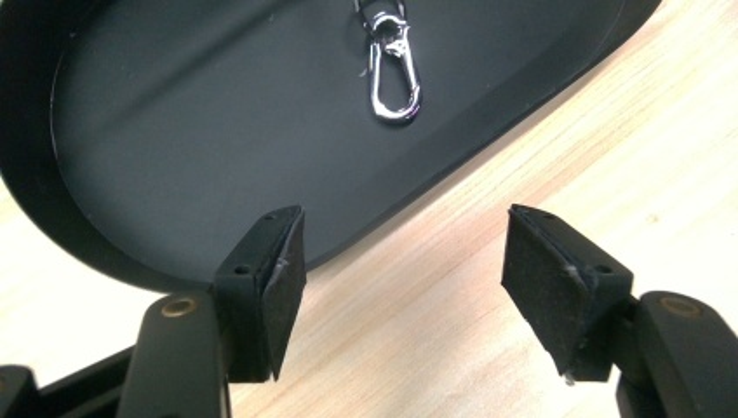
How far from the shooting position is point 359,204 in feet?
0.550

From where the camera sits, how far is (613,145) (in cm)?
18.3

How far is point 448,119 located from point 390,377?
11.8 cm

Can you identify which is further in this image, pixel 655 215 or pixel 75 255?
pixel 655 215

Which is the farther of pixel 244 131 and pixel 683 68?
pixel 683 68

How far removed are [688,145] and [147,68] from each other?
10.18 inches

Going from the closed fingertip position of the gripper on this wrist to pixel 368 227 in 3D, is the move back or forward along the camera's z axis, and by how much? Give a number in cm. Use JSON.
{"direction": "forward", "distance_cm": 5.4}

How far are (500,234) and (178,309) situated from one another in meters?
0.143

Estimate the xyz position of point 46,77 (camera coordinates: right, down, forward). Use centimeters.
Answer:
(-13.5, -5.5, 15.6)

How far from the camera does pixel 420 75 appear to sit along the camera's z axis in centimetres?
17.4

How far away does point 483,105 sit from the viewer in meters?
0.175

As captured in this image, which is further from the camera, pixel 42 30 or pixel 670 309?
pixel 42 30

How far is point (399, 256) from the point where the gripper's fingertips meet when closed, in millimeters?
56

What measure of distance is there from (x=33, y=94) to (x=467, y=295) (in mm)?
200

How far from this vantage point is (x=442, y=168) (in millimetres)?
172

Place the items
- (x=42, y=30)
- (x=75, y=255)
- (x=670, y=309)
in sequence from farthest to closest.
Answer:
(x=42, y=30), (x=75, y=255), (x=670, y=309)

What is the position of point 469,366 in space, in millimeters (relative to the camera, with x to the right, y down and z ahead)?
(44, 70, 168)

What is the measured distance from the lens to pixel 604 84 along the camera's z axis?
185 millimetres

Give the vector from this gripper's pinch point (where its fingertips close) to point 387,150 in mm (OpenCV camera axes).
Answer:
(-1, -34, 57)

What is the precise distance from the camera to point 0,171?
12.8cm

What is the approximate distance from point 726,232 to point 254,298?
229 millimetres

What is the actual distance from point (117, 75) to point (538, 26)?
0.635 ft

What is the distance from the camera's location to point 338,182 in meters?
0.167

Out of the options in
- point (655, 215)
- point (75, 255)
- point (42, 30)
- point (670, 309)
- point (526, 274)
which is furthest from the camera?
point (655, 215)

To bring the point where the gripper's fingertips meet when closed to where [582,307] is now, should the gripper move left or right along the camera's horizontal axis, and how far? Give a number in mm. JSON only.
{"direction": "right", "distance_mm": 30}

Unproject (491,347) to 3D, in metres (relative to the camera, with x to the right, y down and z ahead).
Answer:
(0.055, 0.062, 0.169)

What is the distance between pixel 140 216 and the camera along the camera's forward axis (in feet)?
0.522
